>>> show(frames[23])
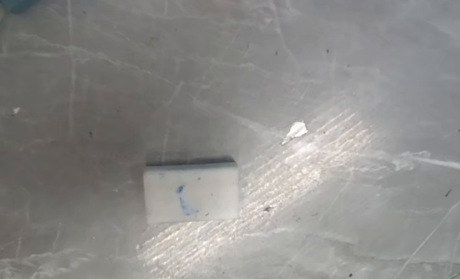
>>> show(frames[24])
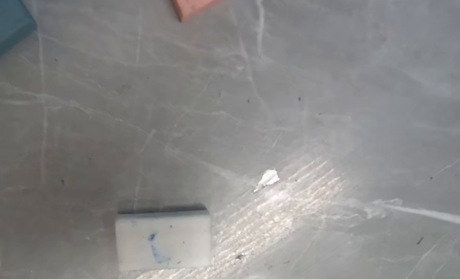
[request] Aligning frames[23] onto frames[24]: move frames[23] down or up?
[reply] down
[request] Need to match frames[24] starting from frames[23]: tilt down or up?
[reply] up
